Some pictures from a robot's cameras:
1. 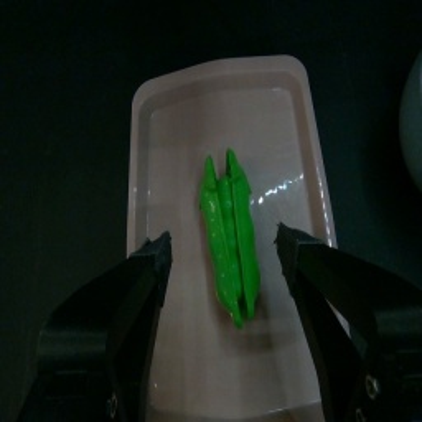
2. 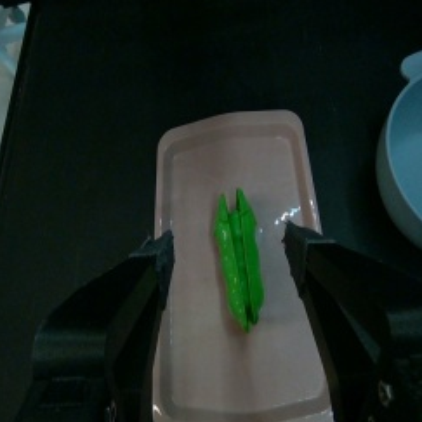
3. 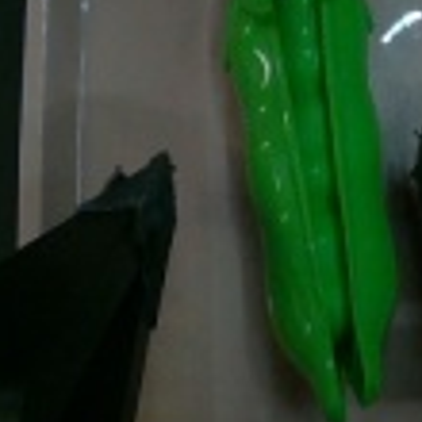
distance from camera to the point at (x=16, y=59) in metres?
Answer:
0.169 meters
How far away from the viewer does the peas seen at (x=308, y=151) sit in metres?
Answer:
0.131 meters
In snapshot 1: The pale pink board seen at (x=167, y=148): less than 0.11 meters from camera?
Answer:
no
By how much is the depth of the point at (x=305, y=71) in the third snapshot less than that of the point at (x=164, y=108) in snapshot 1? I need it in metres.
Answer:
0.084 meters
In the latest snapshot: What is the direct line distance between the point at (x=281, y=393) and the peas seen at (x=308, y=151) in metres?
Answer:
0.046 meters
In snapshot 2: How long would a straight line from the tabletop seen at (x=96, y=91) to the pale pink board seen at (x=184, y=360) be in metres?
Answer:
0.248 meters
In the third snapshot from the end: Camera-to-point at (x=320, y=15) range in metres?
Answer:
0.232 meters
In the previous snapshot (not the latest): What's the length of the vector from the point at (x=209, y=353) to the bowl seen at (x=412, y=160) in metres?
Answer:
0.224 meters
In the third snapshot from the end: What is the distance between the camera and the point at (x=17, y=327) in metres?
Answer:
0.184 meters
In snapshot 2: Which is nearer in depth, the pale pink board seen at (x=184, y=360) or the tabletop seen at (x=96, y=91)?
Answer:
the pale pink board
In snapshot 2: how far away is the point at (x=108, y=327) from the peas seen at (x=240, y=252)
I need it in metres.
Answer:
0.159 meters
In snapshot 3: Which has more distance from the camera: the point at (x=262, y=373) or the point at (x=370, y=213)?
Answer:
the point at (x=262, y=373)
